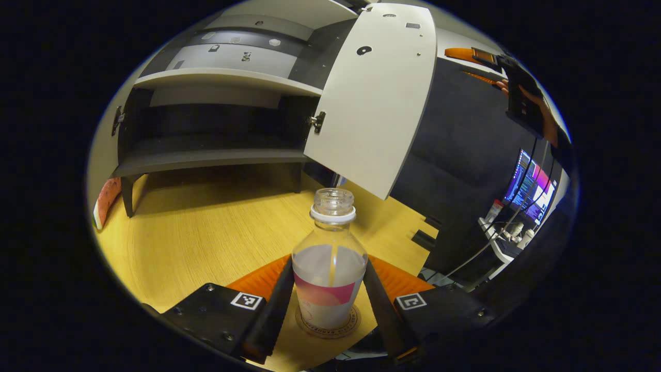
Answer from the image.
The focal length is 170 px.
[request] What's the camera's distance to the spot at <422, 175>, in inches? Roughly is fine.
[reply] 34
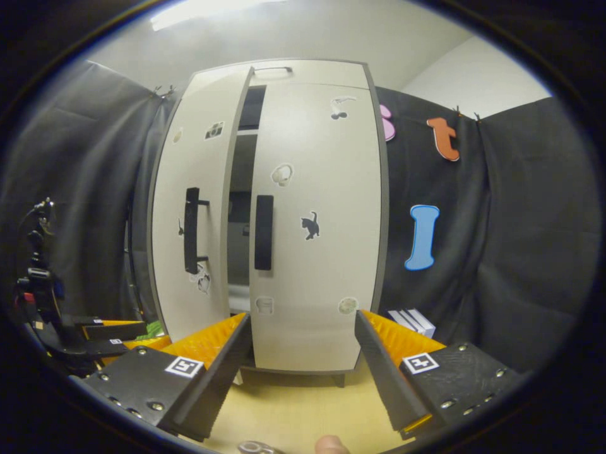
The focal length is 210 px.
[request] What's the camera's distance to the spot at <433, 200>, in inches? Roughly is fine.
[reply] 28
